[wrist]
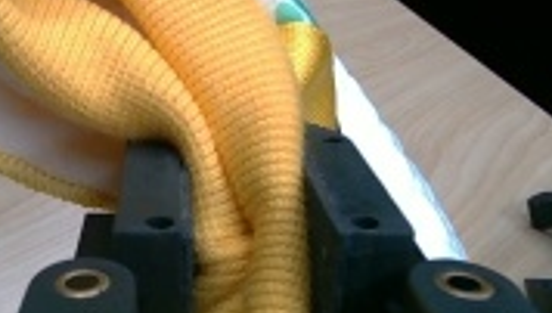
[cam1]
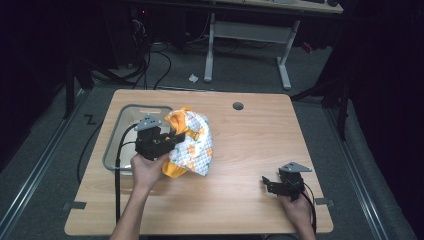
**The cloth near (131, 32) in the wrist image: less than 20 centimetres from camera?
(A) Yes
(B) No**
A

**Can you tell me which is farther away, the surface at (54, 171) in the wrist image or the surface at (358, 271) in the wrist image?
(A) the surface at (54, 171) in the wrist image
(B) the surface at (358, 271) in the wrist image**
A

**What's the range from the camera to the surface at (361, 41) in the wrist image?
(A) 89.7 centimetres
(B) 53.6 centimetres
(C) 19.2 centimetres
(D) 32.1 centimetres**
B

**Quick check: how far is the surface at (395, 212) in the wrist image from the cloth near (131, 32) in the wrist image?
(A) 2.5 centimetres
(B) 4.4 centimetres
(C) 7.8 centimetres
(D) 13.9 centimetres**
B

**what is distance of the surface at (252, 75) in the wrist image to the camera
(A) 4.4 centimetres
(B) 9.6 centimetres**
B

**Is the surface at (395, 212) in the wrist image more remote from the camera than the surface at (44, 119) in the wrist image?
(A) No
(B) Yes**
A

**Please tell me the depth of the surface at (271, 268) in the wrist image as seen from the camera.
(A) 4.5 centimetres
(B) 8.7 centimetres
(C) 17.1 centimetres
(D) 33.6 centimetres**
B

